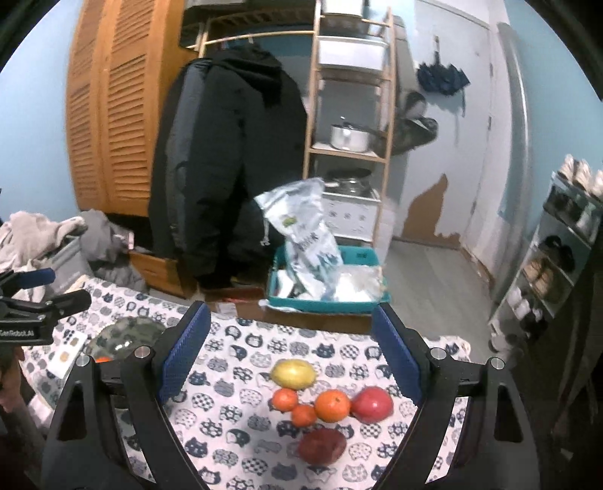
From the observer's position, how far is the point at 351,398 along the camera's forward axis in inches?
14.14

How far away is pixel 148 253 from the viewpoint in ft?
3.232

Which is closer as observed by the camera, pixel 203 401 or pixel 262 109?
pixel 203 401

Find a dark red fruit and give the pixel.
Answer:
(322, 446)

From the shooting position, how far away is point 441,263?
1.417 metres

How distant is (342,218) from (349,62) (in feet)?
1.809

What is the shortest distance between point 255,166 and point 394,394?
2.211ft

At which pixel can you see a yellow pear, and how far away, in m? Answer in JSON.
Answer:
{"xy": [293, 373], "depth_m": 0.355}

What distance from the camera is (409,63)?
59.9cm

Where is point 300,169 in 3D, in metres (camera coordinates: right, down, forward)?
(0.032, -0.271, 0.822)

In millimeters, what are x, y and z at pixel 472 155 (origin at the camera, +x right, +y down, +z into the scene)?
(1325, -650, 1225)

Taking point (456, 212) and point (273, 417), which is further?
point (456, 212)

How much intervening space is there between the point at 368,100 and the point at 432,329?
1117mm

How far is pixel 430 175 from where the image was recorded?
4.559 feet

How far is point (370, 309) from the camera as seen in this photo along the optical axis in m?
0.608

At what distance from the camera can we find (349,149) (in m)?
0.765

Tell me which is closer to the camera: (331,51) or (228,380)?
(228,380)

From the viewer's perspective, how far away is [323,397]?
0.326m

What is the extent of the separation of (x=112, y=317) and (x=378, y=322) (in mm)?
648
